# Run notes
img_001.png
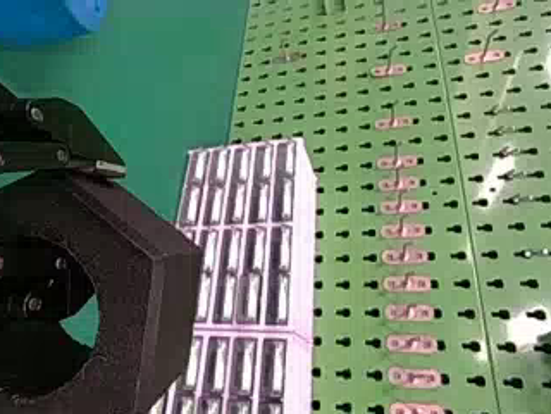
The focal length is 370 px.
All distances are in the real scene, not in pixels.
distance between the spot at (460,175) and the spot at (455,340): 304 mm.
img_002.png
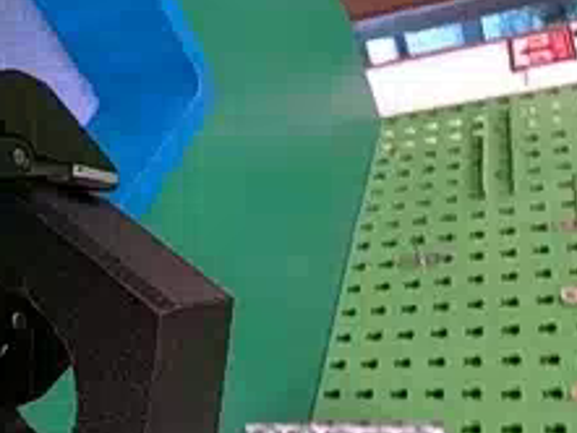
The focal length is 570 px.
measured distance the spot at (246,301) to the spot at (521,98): 805 mm.
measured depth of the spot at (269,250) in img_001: 576 mm.
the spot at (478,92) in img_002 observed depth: 1404 mm.
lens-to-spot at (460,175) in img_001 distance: 705 mm.
